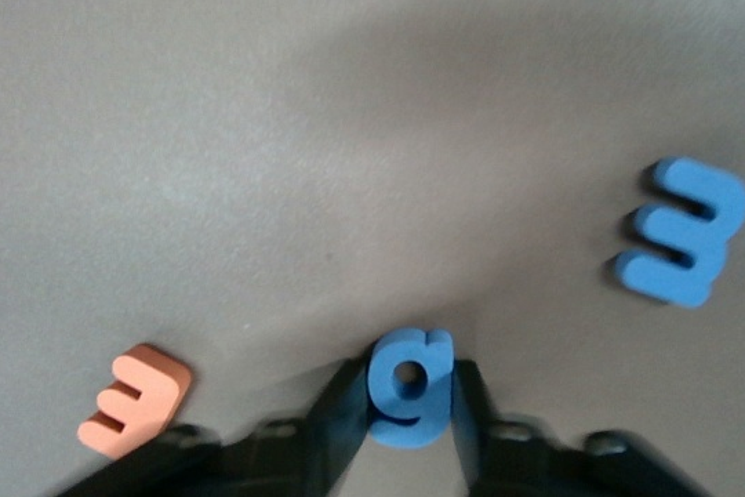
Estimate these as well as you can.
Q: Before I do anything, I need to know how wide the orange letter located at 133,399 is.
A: Something like 21 mm.
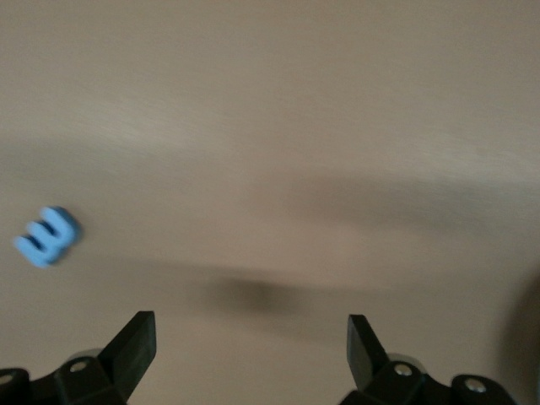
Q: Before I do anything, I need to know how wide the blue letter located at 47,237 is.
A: Something like 26 mm.
